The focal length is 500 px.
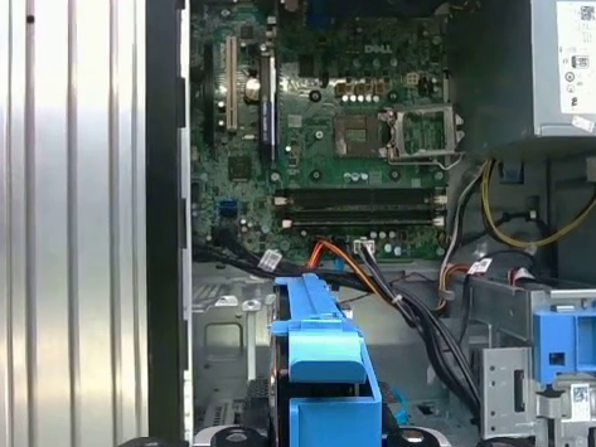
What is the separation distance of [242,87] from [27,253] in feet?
0.845

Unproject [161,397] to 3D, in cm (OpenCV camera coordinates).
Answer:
(-8.3, 10.6, 30.5)

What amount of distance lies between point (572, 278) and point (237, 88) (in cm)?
35.0

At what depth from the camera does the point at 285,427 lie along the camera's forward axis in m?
0.119

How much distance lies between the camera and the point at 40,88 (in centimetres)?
46.7

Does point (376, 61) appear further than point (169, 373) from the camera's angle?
Yes

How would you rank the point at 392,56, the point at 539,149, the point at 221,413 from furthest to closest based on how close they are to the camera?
1. the point at 392,56
2. the point at 221,413
3. the point at 539,149

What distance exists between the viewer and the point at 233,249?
0.410 metres

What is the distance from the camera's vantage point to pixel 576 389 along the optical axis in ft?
1.112

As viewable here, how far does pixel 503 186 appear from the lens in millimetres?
497

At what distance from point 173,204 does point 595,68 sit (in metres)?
0.301

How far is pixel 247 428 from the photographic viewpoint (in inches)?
4.64

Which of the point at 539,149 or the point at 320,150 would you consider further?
the point at 320,150

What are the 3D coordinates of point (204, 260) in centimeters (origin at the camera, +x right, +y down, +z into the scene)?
(-8.5, 3.3, 45.4)

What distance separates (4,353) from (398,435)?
1.518 feet

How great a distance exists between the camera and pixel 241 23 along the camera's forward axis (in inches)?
18.27

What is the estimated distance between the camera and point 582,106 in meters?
0.344

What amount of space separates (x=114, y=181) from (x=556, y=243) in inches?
16.84

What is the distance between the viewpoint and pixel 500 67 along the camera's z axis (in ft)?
1.262

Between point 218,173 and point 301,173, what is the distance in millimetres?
78

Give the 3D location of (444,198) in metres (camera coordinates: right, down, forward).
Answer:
(0.134, -0.023, 0.463)

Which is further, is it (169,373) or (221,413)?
(221,413)

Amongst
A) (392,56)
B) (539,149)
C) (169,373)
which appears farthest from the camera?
(392,56)
